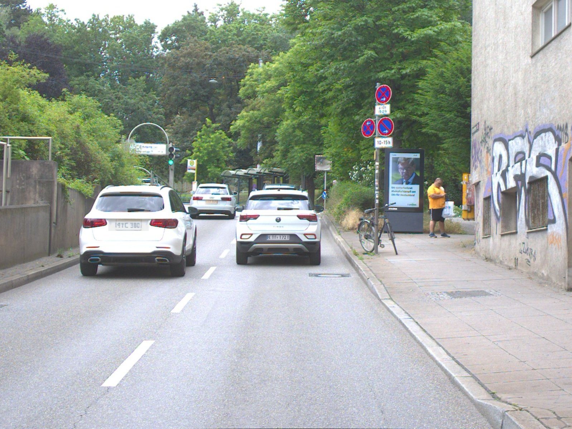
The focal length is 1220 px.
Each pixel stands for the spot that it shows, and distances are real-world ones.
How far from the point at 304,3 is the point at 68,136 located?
1895 centimetres

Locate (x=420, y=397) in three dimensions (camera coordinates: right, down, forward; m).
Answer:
(1.03, 1.38, 9.35)

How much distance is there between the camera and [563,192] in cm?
1830

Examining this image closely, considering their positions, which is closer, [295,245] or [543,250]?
[543,250]

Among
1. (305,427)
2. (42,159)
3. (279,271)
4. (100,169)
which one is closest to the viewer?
(305,427)

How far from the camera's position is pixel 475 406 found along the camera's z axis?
8.91m

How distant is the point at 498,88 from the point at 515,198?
282cm

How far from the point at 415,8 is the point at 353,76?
3.36 metres

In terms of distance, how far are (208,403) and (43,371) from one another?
7.19 feet

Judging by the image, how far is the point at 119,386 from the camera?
9.82 m

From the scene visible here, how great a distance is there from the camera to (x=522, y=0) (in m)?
21.8

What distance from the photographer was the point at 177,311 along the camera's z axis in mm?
15868

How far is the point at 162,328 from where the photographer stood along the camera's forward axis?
548 inches

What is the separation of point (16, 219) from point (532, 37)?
9.32 meters

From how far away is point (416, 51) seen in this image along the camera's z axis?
3798cm

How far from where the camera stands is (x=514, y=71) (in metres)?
22.6

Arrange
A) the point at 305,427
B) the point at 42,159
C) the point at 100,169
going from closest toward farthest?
the point at 305,427
the point at 42,159
the point at 100,169

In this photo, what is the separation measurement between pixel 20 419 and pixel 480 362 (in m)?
4.33

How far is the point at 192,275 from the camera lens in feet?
70.4

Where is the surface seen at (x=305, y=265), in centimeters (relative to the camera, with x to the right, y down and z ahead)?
(39, 106, 2543)

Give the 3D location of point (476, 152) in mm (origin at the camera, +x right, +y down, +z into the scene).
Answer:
(4762, -1542, 30539)

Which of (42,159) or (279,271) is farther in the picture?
(42,159)
